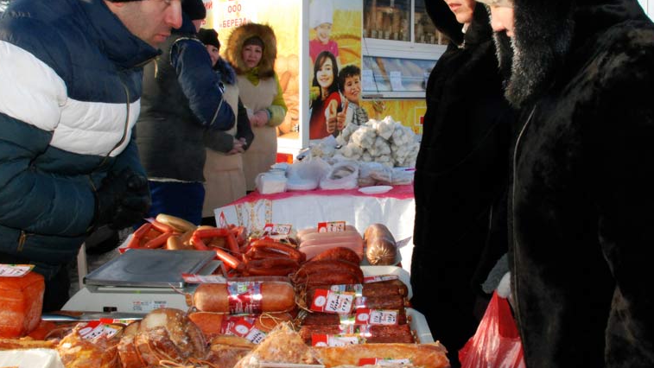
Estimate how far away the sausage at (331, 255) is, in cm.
226.4
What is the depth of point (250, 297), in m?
1.875
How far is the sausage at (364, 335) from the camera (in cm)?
173.7
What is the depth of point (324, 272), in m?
2.082
